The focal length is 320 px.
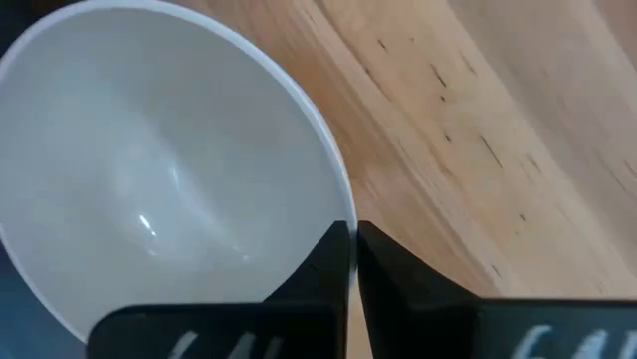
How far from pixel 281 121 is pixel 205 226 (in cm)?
6.5

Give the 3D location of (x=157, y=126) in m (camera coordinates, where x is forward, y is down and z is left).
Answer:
(0.133, -0.022, 0.070)

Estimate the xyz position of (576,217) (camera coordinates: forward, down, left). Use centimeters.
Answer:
(15.9, 1.9, -12.5)

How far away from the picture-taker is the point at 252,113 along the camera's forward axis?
12.0 centimetres

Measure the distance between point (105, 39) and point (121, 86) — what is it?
0.020 meters

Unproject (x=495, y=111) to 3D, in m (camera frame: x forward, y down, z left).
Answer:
(0.154, -0.033, -0.081)

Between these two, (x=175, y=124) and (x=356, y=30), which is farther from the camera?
(x=356, y=30)

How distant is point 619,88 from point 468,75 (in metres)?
0.063

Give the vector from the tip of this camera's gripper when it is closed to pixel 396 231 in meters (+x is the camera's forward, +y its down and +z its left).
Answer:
(0.072, 0.010, -0.029)

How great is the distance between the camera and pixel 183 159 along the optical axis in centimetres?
14.1

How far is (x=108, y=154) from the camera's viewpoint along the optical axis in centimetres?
13.2

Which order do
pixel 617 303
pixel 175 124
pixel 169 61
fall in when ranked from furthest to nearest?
pixel 175 124 > pixel 169 61 > pixel 617 303

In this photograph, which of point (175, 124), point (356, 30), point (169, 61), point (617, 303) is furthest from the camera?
point (356, 30)

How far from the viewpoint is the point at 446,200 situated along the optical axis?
17.0 cm

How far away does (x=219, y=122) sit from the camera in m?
0.128

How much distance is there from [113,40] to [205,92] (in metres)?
0.031

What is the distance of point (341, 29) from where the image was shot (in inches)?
6.22

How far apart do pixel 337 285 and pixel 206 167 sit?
0.098 m

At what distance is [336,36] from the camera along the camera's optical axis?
0.159 metres

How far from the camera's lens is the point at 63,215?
128mm

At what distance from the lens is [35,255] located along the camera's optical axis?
0.414 feet

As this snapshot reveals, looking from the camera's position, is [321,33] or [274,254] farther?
[321,33]

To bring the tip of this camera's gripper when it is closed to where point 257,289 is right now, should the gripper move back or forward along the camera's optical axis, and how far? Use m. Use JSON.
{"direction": "forward", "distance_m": 0.032}

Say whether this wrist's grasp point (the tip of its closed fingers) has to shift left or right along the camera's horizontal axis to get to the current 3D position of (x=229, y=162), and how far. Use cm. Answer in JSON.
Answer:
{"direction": "left", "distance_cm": 5.1}

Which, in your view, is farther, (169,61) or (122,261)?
(122,261)

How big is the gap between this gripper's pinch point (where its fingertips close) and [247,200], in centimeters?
5.5

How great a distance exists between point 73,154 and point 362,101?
0.421 ft
